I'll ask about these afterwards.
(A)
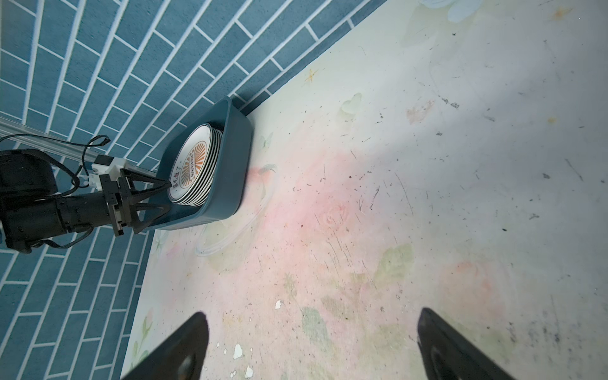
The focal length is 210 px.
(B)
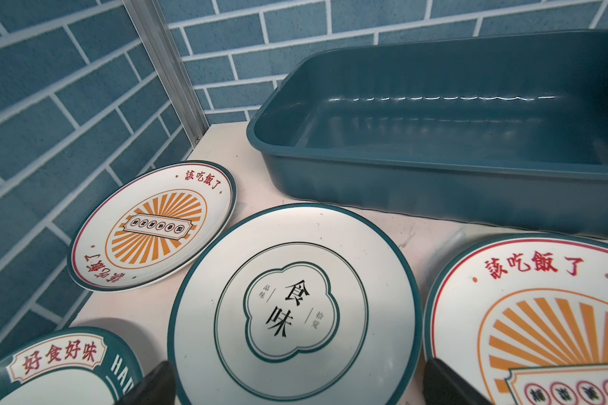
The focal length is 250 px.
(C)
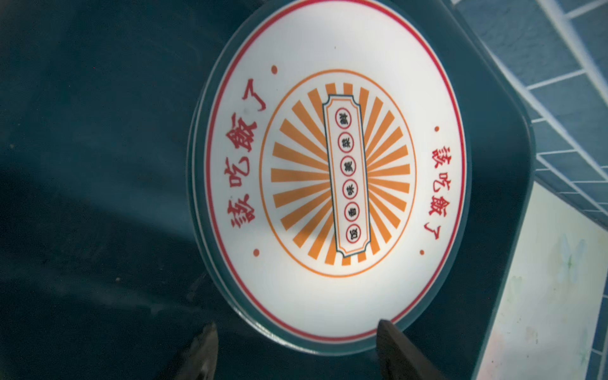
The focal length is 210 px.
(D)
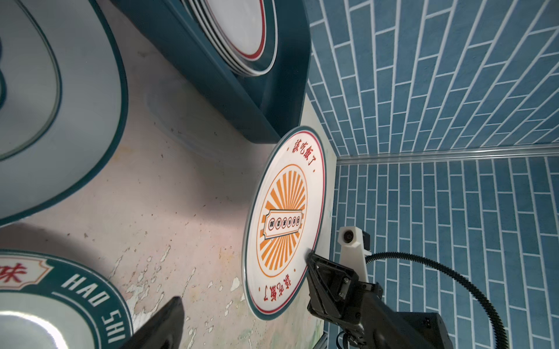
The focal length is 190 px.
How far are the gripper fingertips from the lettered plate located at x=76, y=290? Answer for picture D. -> 14.4 cm
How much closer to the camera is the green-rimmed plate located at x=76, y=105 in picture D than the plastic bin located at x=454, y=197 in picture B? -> 5.2 cm
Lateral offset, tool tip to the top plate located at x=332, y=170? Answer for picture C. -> 2.3 cm to the right
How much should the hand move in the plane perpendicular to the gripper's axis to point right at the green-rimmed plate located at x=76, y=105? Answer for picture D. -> 14.1 cm to the left, then 7.6 cm up
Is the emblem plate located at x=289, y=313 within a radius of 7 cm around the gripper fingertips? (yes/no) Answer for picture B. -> no
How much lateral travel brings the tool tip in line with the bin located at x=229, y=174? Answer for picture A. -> 14.4 cm to the left
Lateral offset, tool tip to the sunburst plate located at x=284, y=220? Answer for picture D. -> 1.5 cm to the right
